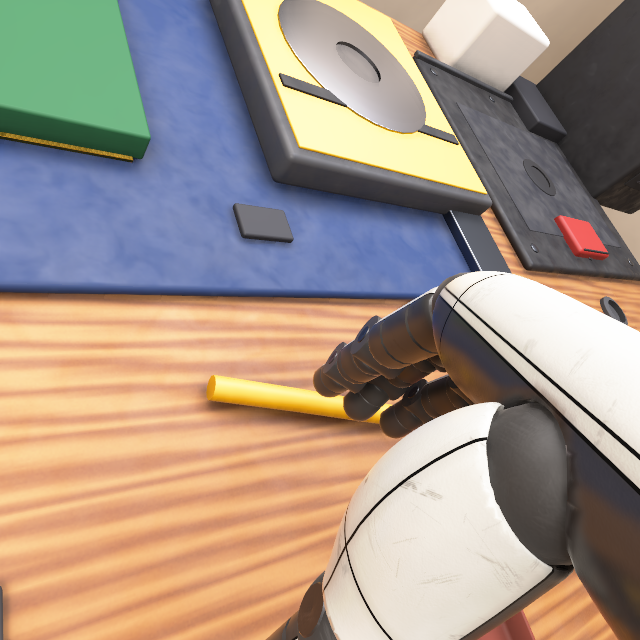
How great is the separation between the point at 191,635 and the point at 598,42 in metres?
1.439

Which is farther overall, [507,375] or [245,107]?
[245,107]

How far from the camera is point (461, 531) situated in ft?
0.312

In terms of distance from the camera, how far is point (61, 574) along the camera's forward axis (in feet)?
0.925

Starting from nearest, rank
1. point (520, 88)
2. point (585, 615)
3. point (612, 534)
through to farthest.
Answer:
point (612, 534)
point (585, 615)
point (520, 88)

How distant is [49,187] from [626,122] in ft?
4.061

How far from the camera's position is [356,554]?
0.362 ft

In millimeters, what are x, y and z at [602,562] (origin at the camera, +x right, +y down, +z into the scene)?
(45, 38, 78)

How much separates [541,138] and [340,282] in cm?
94.0

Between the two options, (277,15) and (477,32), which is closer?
(277,15)

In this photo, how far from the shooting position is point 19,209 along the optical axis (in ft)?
1.194

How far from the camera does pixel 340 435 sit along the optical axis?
1.447ft

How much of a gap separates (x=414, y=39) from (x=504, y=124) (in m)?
0.278

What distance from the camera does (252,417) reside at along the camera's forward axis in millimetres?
401

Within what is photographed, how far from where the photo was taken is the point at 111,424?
0.338m

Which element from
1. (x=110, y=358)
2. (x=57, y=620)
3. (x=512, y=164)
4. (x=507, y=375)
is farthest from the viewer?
(x=512, y=164)

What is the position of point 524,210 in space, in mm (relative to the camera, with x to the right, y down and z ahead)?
(375, -201, 902)

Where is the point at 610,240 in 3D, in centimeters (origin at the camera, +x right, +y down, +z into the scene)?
(65.0, -17.8, 110.0)

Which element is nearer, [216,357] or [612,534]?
[612,534]

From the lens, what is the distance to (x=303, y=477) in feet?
1.311

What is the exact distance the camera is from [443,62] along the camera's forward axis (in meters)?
1.087

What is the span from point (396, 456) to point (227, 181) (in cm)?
44.5

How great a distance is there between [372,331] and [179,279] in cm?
24.2
